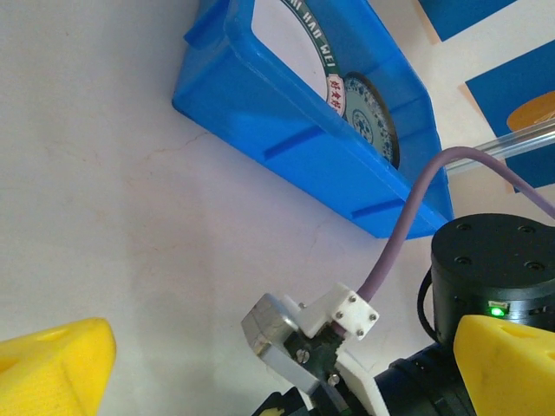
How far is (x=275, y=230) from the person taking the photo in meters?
0.315

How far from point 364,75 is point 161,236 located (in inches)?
14.93

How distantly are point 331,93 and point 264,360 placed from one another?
327 mm

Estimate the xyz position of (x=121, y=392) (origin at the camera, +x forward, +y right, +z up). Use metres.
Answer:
(0.179, -0.083, -0.098)

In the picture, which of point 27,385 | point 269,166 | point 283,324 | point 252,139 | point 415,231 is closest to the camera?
point 27,385

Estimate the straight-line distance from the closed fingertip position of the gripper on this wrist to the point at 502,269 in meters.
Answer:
0.107

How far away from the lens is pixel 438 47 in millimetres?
598

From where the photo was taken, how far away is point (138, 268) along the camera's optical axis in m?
0.206

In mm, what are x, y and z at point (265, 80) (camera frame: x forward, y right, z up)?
(216, -8, 81)

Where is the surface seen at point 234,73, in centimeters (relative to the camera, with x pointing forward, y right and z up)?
(22.5, -2.9, 8.9)

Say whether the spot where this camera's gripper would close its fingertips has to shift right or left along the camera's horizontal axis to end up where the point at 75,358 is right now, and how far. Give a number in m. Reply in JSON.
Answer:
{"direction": "left", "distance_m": 0.049}

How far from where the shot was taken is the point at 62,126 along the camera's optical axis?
0.654 feet

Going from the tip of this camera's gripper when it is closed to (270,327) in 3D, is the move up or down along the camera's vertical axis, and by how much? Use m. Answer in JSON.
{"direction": "down", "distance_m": 0.019}

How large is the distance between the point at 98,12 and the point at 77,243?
16.9 centimetres

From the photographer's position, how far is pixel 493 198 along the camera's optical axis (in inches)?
32.88

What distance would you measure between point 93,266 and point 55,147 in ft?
0.236

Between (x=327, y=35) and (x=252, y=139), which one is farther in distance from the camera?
(x=327, y=35)

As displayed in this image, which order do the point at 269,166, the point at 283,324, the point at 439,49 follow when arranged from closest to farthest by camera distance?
the point at 283,324 < the point at 269,166 < the point at 439,49

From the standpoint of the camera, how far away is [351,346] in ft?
1.156

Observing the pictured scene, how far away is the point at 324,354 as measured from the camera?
0.152 m

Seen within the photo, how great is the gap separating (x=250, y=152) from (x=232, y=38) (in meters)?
0.122

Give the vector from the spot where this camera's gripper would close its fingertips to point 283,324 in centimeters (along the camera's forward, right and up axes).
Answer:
(5.8, 0.1, -1.7)

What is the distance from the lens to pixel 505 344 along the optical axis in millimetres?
74

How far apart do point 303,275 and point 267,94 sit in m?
0.172

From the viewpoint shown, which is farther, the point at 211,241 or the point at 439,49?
the point at 439,49

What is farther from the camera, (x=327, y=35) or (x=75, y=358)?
(x=327, y=35)

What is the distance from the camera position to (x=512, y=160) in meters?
0.835
